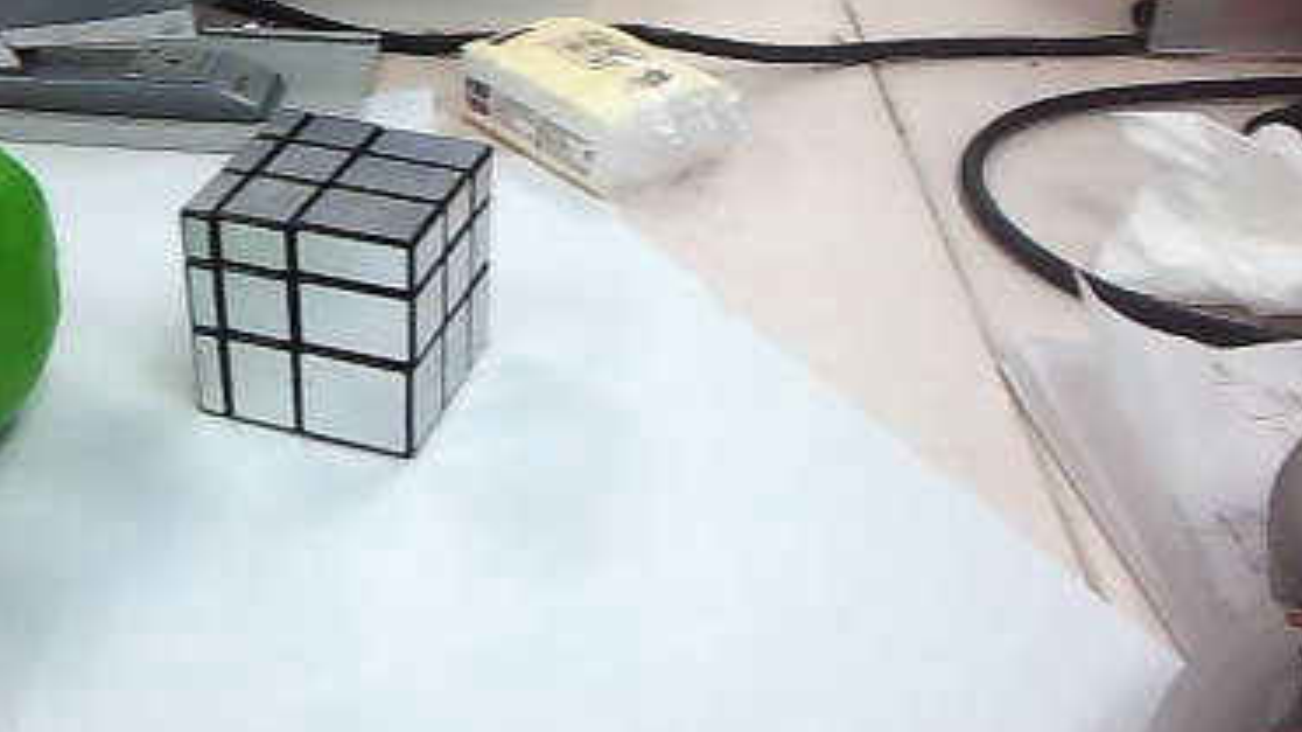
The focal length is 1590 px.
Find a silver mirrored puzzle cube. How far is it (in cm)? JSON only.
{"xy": [334, 243], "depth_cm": 34.8}
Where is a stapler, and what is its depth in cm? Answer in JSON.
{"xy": [92, 33], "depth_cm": 52.1}
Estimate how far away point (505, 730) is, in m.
0.298
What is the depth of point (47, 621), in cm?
32.3
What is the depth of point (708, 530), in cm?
34.8
